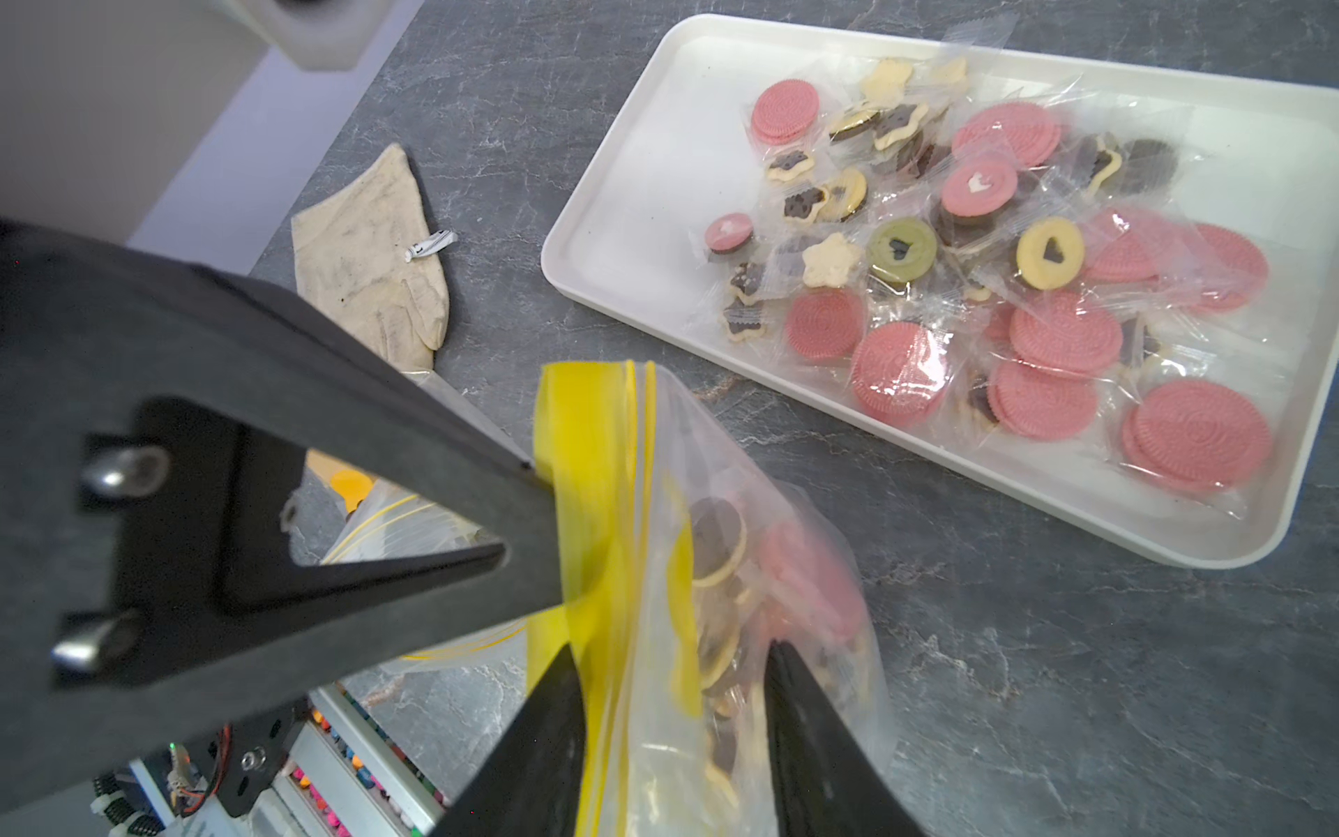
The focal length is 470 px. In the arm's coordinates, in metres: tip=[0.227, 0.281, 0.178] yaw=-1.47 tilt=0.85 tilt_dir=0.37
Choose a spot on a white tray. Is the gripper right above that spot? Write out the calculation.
White tray: pixel (671, 172)
Spot straight below the gripper: (675, 674)
Error right in the image ≈ -0.051 m
Error up in the image ≈ 0.280 m
Image right, in the arm's axes = (cos(yaw), sin(yaw)) = (cos(-1.47), sin(-1.47)) = (0.101, -0.995)
Image up, in the arm's axes = (-sin(yaw), cos(yaw)) = (0.995, 0.101)
Move = error right × image right + error up × image up = -0.051 × (0.101, -0.995) + 0.280 × (0.995, 0.101) = (0.273, 0.079) m
Goal = tip + move = (0.227, 0.281) + (0.273, 0.079) = (0.500, 0.360) m
Length of the move = √(0.273² + 0.079²) = 0.284 m
Lined up (within 0.02 m)? 0.284 ≥ 0.02, so no
